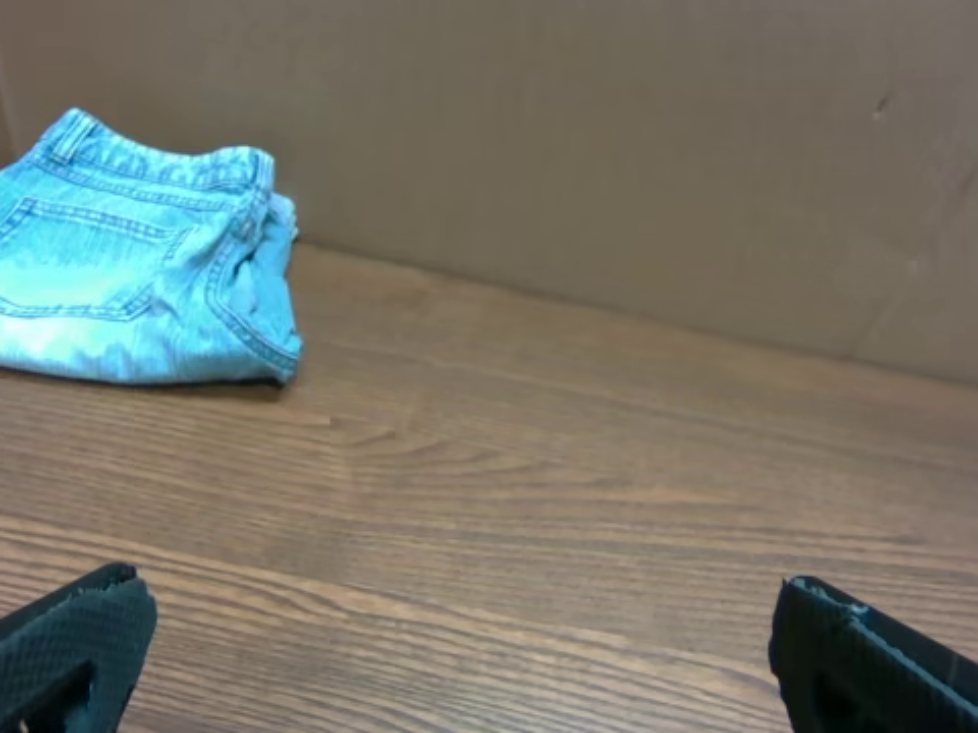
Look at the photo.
Question: Suppose you drive the end effector forward by 20 cm. Would you still come up short of the denim? Write 1 for yes and 0 for no.
Answer: 1

Question: Horizontal alignment with the denim requires moving which way, left or right? Tell me briefly.
Answer: Left.

